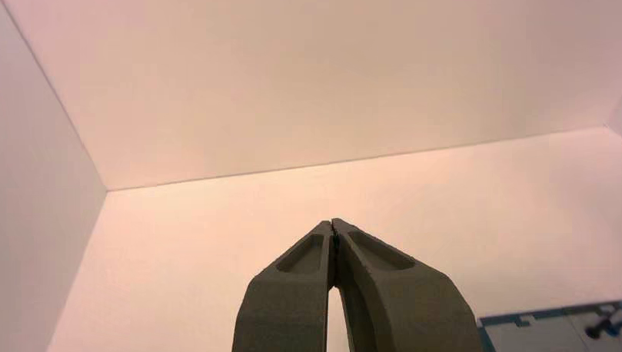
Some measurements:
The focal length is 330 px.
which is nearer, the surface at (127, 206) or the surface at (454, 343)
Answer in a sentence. Between the surface at (127, 206) and the surface at (454, 343), the one closer to the camera is the surface at (454, 343).
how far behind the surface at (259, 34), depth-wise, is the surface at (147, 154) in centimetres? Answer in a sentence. The depth of the surface at (147, 154) exceeds that of the surface at (259, 34) by 10.7 centimeters.
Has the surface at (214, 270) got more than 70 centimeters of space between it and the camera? no
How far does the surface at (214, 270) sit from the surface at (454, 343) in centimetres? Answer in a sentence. The straight-line distance between the surface at (454, 343) and the surface at (214, 270) is 49.9 centimeters.
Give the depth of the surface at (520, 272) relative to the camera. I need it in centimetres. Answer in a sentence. In this image, the depth of the surface at (520, 272) is roughly 51.2 centimeters.
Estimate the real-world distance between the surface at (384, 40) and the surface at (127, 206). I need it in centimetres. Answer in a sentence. As the crow flies, the surface at (384, 40) to the surface at (127, 206) is 54.5 centimeters.
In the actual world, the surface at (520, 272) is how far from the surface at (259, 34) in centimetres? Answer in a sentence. Measured point to point, the surface at (520, 272) and the surface at (259, 34) are 54.1 centimeters apart.
